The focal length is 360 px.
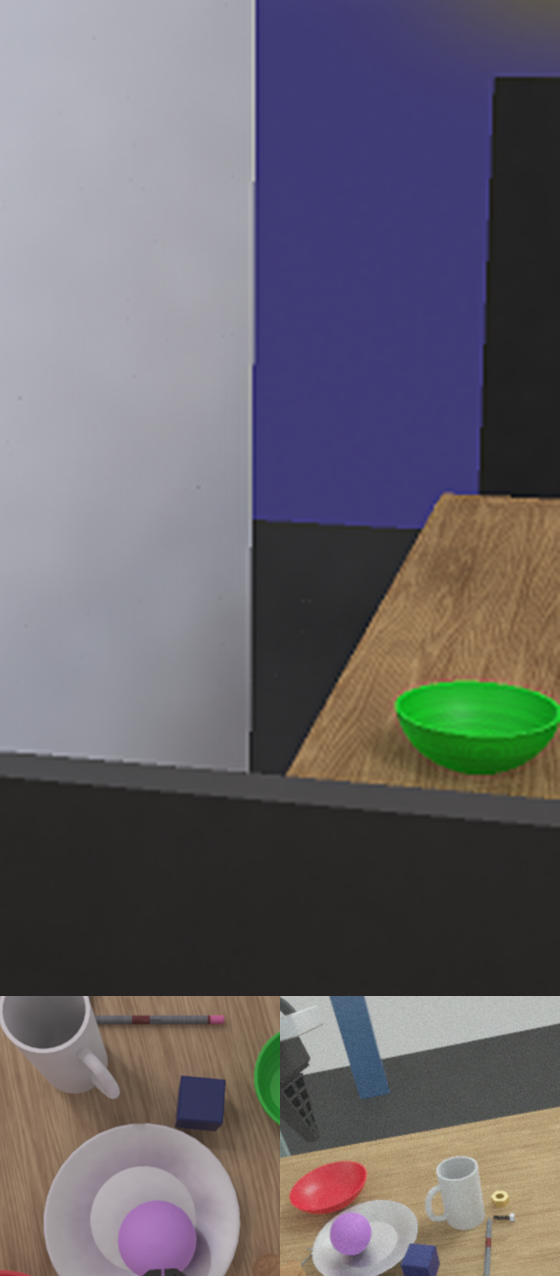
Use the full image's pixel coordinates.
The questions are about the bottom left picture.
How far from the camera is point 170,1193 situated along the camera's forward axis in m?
0.34

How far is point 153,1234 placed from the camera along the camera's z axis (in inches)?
10.79

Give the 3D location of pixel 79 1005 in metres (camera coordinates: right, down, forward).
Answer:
(-0.050, -0.109, 0.319)

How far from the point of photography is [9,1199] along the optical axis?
35.5cm

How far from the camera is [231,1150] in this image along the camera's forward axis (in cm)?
35.4

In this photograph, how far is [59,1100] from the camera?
37.0 cm

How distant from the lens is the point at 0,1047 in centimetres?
38.2

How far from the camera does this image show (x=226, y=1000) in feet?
1.25

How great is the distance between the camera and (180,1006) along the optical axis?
0.38 metres

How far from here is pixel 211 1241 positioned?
328 mm
